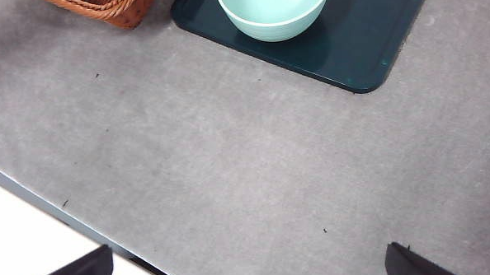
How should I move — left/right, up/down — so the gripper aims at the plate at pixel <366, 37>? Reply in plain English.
5.0 in to the right and 2.2 in up should do it.
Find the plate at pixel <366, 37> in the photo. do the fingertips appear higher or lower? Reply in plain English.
In the photo, the fingertips appear lower than the plate at pixel <366, 37>.
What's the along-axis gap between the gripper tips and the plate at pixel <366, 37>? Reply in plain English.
12.9 in from the fingertips.
